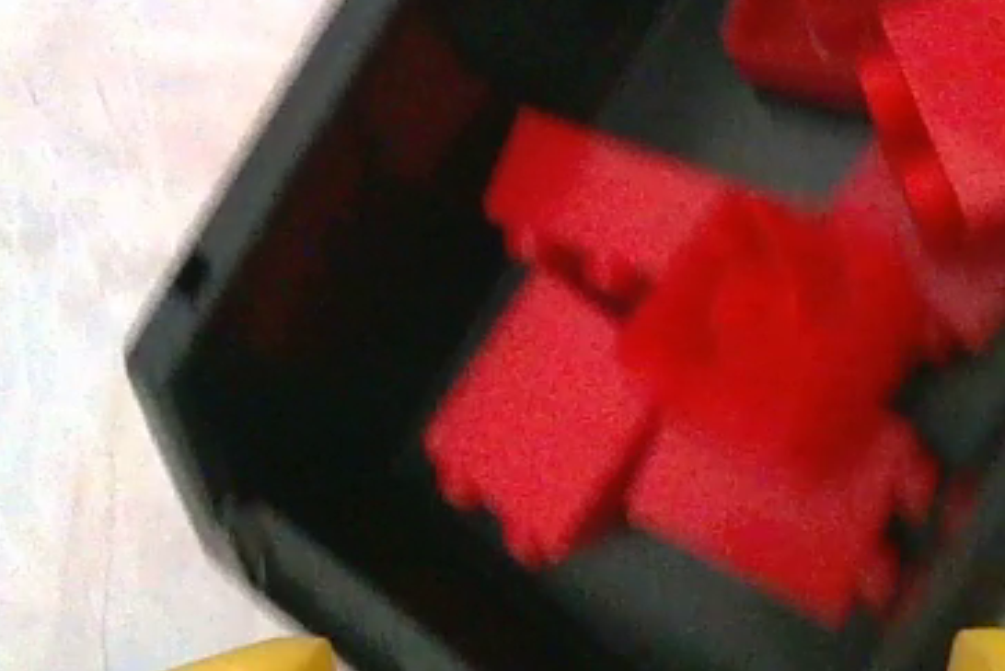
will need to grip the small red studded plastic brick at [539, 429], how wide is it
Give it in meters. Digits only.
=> 0.034
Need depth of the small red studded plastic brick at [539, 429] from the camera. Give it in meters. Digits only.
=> 0.185
